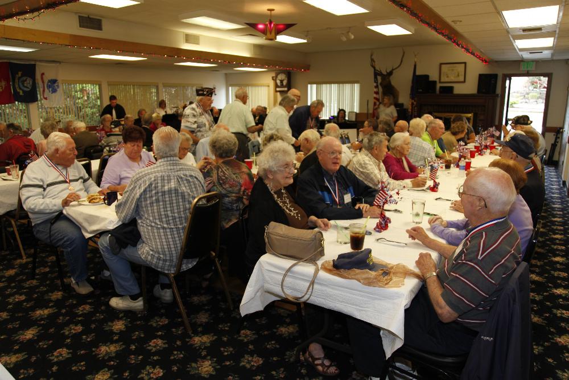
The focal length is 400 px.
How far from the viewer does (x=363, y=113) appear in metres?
13.1

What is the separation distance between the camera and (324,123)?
1126 cm

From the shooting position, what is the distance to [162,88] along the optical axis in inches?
542

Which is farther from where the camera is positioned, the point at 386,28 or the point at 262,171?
the point at 386,28

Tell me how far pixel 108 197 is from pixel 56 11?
5.17 m

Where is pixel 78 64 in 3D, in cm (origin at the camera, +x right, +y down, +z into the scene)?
(-575, -352, 1120)

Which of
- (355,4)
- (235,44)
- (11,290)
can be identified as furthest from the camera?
(235,44)

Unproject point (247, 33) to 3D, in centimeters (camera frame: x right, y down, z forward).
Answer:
(-86, -367, 939)

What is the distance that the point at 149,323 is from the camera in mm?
2996

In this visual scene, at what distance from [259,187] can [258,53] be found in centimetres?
992

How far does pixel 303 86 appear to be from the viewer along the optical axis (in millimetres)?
14289

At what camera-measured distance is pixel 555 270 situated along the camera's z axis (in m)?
4.06

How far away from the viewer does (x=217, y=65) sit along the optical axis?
12.0 m

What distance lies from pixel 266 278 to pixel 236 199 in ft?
3.89

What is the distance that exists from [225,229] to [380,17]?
5.95 meters

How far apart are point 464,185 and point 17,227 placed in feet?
18.2

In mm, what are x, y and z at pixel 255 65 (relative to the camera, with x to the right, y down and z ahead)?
(-836, -3556, 11422)

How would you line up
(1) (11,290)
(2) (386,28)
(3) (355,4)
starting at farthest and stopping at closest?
1. (2) (386,28)
2. (3) (355,4)
3. (1) (11,290)

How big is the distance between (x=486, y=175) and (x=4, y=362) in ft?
9.91

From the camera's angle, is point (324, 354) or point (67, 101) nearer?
point (324, 354)

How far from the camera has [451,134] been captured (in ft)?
23.3

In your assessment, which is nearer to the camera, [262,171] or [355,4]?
[262,171]

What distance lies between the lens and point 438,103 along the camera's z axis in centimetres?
1155
